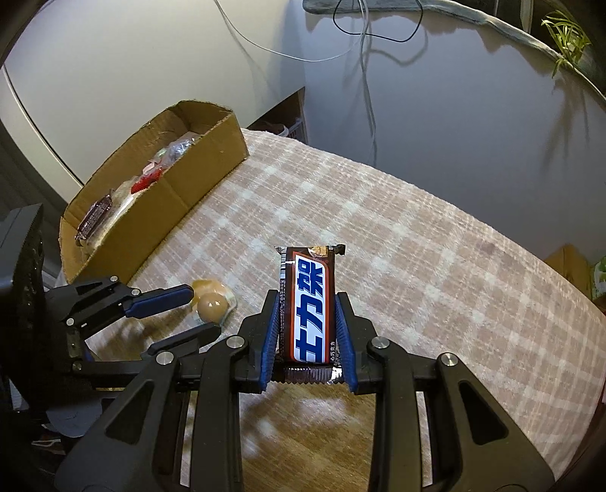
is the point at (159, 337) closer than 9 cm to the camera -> No.
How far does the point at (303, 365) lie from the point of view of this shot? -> 9.8 cm.
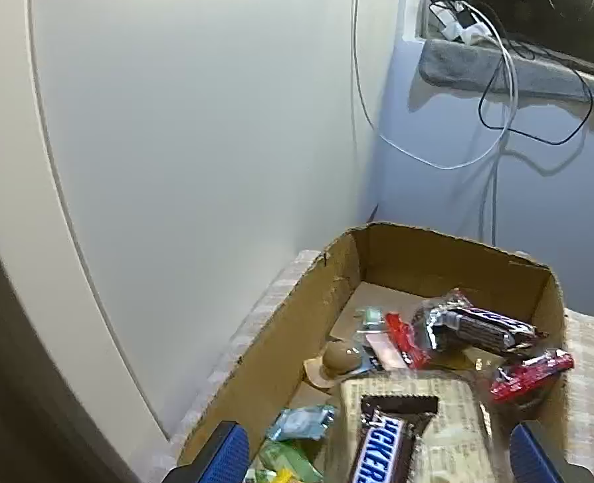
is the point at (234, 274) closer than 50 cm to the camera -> Yes.
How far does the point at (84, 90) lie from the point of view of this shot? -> 15.5 cm.
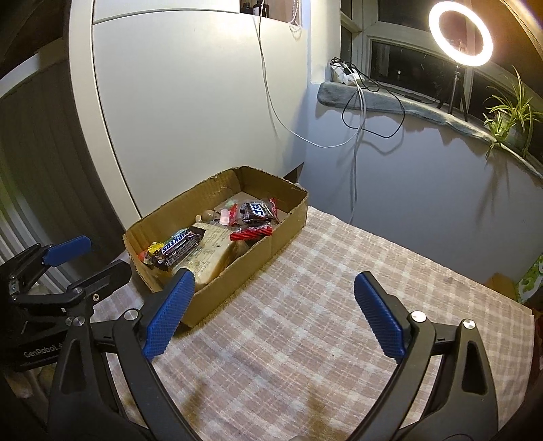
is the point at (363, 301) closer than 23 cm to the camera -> Yes.
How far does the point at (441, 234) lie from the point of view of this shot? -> 57.7 cm.
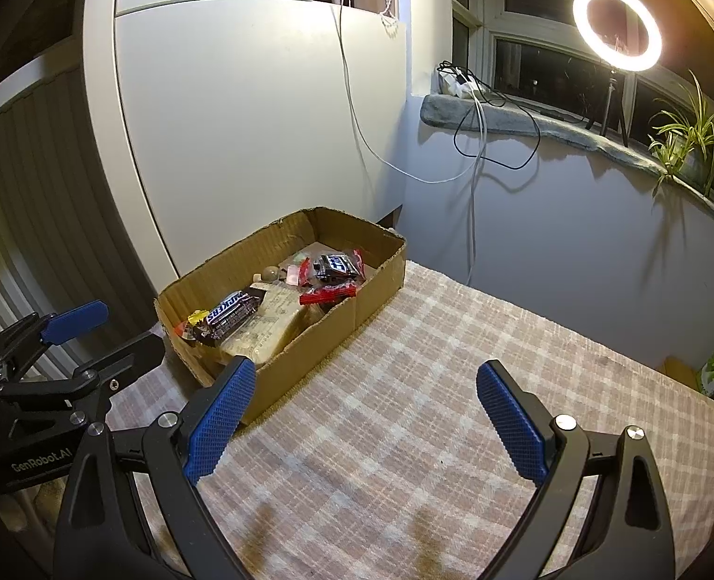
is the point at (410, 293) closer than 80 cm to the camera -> Yes.
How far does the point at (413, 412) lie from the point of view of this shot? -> 23.9 cm.
